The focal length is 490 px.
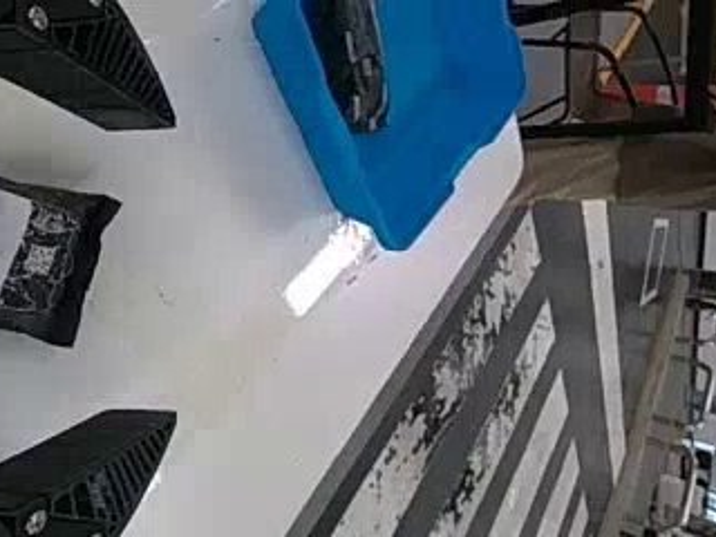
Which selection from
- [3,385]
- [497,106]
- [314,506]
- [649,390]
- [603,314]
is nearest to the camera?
[3,385]

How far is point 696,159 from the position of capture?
1.26 m

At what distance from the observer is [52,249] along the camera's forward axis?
0.24m

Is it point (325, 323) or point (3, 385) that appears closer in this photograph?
point (3, 385)

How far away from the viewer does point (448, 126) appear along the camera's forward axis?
55.0 cm

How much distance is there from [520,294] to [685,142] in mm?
1650

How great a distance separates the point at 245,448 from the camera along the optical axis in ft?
1.36

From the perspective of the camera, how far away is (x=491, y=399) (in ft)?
8.87

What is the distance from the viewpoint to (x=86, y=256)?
262 mm

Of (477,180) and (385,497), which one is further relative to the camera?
(385,497)

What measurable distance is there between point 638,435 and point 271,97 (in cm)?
717.7

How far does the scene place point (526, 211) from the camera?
2789mm

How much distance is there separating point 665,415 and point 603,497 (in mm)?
2247

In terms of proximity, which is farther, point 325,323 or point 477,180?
point 477,180

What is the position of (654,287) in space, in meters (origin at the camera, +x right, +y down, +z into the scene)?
(3.927, 0.253, 6.434)

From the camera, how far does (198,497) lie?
1.259 ft

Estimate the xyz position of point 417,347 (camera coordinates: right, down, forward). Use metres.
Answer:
(0.248, 0.334, 2.048)

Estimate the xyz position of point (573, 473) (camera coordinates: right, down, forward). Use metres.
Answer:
(1.911, 1.817, 4.301)

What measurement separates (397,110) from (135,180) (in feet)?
0.99

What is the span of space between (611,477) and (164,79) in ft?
21.99

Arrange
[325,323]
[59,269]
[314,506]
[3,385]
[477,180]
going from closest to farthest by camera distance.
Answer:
[59,269] → [3,385] → [325,323] → [477,180] → [314,506]

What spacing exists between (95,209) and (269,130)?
0.17 metres

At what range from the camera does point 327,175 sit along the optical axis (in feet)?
1.43
